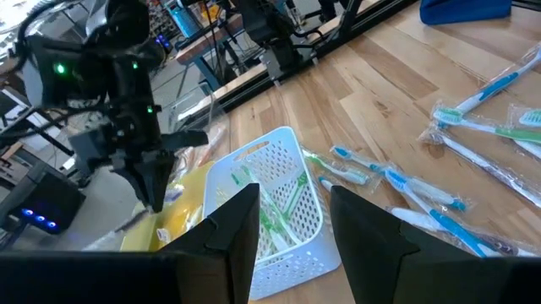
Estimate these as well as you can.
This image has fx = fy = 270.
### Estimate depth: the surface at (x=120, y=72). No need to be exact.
34 centimetres

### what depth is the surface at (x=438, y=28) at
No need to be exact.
51 centimetres

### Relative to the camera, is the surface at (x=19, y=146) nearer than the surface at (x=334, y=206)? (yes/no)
no

